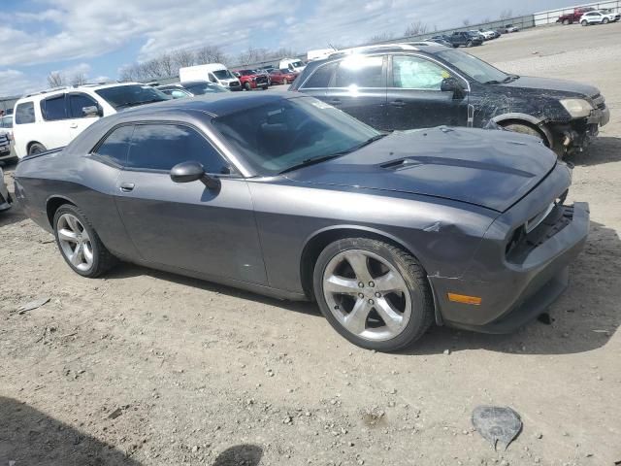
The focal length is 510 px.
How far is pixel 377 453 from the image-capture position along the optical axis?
246 centimetres

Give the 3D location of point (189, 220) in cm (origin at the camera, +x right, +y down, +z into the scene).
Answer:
(-87, -9, 371)

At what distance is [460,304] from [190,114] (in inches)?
93.5

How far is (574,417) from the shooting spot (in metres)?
2.48

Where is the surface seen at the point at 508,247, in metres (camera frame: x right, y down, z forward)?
(1.07, 0.08, 2.77)

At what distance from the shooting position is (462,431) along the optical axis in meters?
2.51

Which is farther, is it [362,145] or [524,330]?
[362,145]

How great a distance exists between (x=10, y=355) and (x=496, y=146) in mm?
3886

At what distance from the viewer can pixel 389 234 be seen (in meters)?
2.87

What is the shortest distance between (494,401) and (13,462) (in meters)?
2.59

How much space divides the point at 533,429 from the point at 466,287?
748 mm

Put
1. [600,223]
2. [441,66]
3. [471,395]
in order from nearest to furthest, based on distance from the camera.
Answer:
[471,395] < [600,223] < [441,66]

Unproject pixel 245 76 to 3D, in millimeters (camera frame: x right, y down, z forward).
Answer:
(-5343, -12976, 42594)

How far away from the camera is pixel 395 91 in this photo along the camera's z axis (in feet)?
23.6

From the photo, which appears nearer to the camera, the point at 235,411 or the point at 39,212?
the point at 235,411

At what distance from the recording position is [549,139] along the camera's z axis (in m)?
6.50

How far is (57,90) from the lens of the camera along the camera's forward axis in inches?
422

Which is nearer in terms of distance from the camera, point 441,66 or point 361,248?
point 361,248

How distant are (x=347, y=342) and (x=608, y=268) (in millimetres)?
2031

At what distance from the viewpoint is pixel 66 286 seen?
497 cm

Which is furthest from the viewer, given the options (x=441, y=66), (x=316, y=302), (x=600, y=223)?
(x=441, y=66)

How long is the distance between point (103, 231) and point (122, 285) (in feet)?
1.90

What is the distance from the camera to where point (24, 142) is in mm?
11219
